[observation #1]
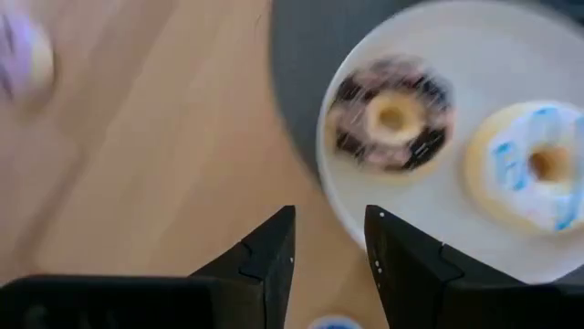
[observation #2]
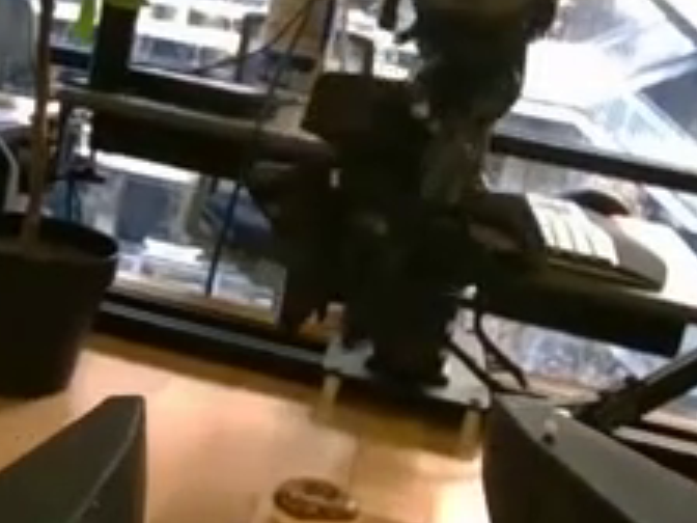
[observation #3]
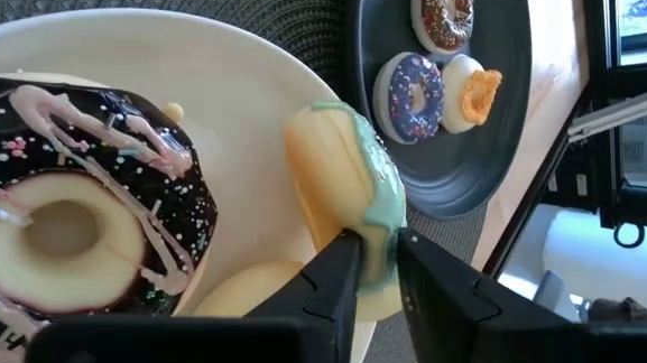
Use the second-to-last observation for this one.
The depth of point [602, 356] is 1115 mm.
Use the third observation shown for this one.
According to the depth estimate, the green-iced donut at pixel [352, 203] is 101 mm from the camera.
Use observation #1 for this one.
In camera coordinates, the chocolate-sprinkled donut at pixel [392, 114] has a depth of 196 mm.
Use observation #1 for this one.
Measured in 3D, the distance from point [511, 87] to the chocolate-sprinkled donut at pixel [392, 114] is 93 mm.
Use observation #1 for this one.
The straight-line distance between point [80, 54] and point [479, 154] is 330 mm.
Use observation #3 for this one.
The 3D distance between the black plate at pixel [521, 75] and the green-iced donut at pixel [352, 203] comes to 244 mm.
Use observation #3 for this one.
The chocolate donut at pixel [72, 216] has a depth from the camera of 94 mm.
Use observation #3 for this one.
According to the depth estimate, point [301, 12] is 172 mm from the camera.
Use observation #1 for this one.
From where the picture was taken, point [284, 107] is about 233 mm away.
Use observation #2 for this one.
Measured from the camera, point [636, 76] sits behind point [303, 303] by 2805 mm.
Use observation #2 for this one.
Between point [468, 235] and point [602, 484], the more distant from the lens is point [468, 235].
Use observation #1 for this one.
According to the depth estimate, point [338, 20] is 237 mm from the camera.
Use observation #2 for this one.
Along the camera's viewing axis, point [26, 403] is 637 mm out.
